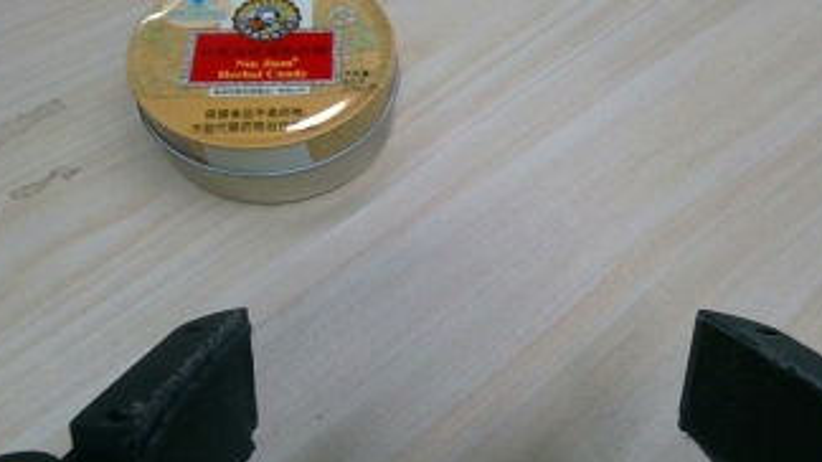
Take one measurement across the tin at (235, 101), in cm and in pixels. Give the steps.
True size: about 6.4 cm
Edge pixels: (138, 101), (394, 101)
Size in pixels = 394 - 138 = 256 px
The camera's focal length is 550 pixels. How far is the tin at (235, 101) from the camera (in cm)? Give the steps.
Distance from the camera = focal length * true size / size in pixels = 550 * 6.4 / 256 = 13.8 cm
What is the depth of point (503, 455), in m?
0.126
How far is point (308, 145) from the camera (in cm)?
13.3
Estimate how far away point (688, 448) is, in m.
0.128
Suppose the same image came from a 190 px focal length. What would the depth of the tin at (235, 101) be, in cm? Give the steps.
Distance from the camera = focal length * true size / size in pixels = 190 * 6.4 / 256 = 4.8 cm
